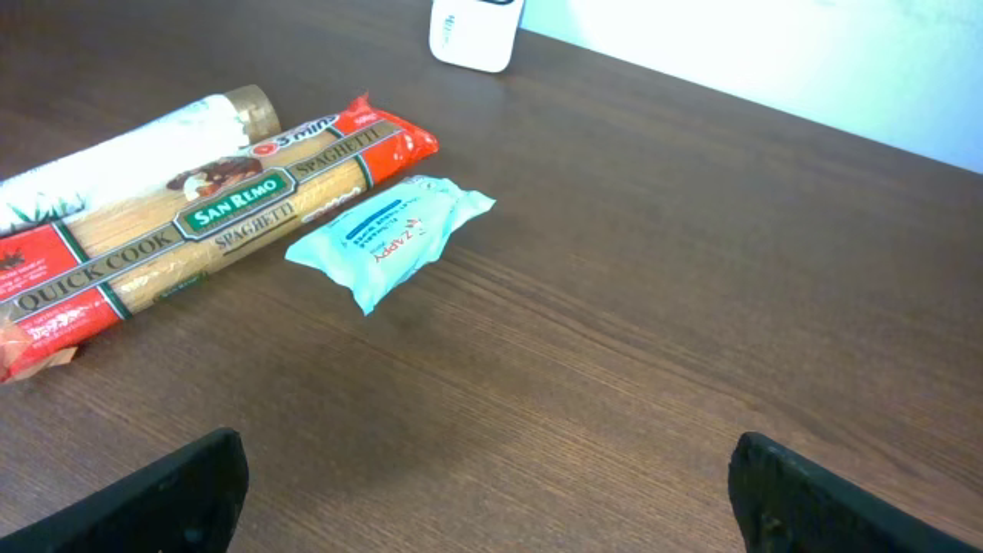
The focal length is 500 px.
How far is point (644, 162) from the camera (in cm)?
48.1
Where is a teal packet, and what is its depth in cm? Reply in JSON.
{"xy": [384, 238], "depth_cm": 32.5}
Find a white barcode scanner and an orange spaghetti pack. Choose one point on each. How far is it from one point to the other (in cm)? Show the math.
White barcode scanner: pixel (489, 40), depth ≈ 52.7 cm
Orange spaghetti pack: pixel (97, 263), depth ≈ 28.9 cm
Gap across the image ≈ 33.4 cm
Depth gap = 52.7 - 28.9 = 23.8 cm
Total distance = sqrt(gap across the image^2 + depth gap^2) = sqrt(33.4^2 + 23.8^2) = 41.0 cm
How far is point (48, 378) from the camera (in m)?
0.274
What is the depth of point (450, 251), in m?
0.374
